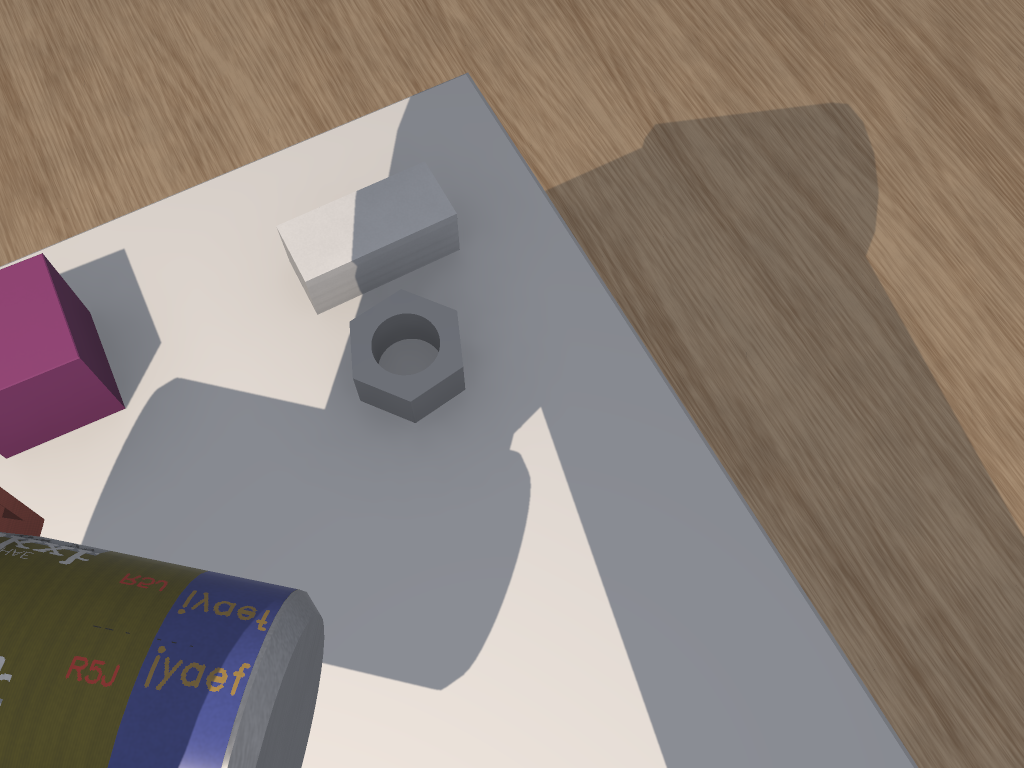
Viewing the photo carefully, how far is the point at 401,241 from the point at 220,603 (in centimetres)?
20.2

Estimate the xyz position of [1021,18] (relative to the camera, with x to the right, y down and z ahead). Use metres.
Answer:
(0.719, -0.516, 1.440)

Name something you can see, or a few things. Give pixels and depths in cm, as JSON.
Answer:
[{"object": "block", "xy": [370, 237], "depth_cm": 37.1}]

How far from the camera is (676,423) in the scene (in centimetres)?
36.9

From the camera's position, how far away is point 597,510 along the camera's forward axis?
0.356 metres

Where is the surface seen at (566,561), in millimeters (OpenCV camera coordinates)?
(19, 61, 349)

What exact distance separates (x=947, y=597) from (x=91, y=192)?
1142mm

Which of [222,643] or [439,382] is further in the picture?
[439,382]

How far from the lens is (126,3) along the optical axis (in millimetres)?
1444

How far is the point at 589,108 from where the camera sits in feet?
4.505

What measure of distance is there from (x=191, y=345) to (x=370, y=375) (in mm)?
76

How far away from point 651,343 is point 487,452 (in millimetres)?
888

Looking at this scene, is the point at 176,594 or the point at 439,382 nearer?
the point at 176,594

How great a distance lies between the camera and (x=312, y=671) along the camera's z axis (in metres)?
0.220

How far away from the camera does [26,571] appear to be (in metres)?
0.193

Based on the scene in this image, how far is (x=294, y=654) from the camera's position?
0.194 metres

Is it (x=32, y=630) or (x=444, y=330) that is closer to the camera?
(x=32, y=630)

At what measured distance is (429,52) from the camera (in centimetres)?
141.1
